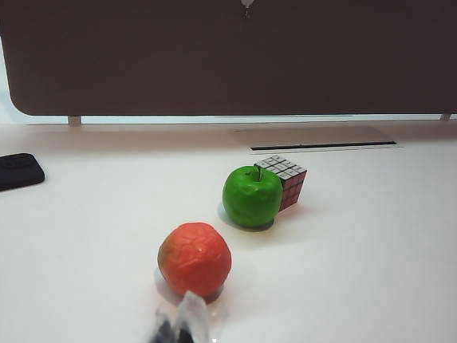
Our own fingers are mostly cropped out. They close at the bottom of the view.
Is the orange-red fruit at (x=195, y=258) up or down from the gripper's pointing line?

down

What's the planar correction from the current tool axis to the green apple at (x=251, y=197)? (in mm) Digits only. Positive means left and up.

-60, -144

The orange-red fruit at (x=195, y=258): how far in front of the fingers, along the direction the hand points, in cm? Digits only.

19.9

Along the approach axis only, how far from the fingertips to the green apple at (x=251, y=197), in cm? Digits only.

32.7

